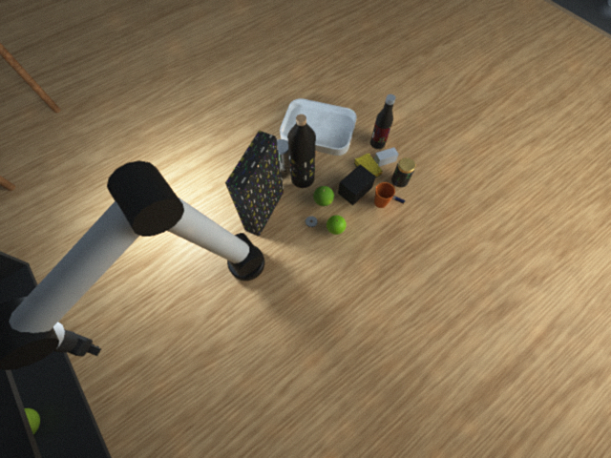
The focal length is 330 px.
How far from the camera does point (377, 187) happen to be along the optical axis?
113.3 cm

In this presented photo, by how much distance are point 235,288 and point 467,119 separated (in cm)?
112.5

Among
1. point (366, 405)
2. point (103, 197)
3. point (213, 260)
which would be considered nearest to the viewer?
point (366, 405)

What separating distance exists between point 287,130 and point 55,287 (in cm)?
97.4

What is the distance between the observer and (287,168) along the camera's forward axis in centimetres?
122.6

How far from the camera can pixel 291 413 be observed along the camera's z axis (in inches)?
36.13

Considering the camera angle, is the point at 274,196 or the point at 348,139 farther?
the point at 348,139

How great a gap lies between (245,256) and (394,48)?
4.020ft

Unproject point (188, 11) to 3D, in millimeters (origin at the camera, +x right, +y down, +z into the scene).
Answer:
(-582, -1081, 1654)

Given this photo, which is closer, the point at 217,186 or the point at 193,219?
the point at 193,219

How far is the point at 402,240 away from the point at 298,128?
20.08 inches

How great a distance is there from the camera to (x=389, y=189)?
1148 millimetres

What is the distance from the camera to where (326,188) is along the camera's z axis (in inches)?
45.10

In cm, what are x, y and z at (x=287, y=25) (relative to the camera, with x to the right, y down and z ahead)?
(-8.5, -98.5, 160.6)

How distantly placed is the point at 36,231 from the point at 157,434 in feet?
2.65

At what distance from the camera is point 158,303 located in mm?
1047

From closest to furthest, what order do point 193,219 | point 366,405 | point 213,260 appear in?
point 193,219, point 366,405, point 213,260

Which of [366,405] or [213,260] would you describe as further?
[213,260]

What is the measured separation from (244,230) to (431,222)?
64.7cm

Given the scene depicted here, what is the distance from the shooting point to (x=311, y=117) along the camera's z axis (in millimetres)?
1358

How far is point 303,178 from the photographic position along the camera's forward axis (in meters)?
1.17

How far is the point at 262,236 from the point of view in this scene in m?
1.14

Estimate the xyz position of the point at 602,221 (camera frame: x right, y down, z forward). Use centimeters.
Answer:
(103.4, -2.5, 115.5)
